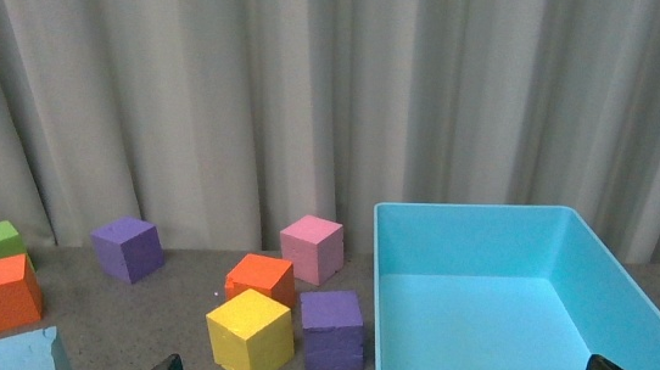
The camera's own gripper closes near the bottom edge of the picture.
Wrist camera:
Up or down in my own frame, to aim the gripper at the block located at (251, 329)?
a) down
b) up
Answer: a)
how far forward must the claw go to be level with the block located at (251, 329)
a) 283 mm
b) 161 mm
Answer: a)
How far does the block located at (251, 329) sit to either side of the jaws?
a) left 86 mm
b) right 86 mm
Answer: a)
